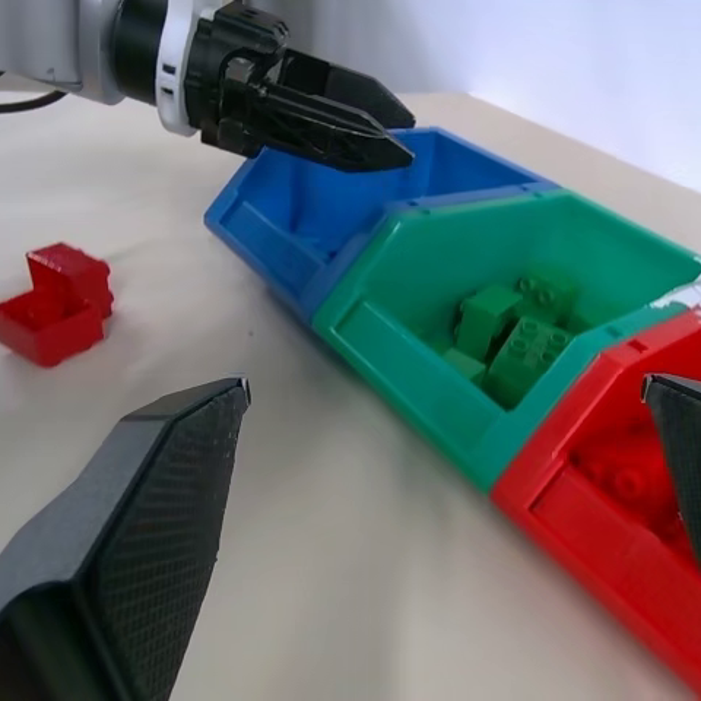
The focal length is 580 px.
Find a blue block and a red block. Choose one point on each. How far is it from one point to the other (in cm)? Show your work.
Blue block: at (298, 218), depth ≈ 36.6 cm
Red block: at (44, 327), depth ≈ 25.6 cm
Gap across the image ≈ 11.6 cm
Depth gap = 36.6 - 25.6 = 11.0 cm
Distance = √(gap across the image² + depth gap²) = √(11.6² + 11.0²) = 16.0 cm
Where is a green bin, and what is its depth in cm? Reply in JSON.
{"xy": [386, 317], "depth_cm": 25.7}
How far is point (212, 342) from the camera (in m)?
0.296
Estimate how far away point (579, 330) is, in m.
0.315
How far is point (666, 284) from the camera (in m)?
0.309
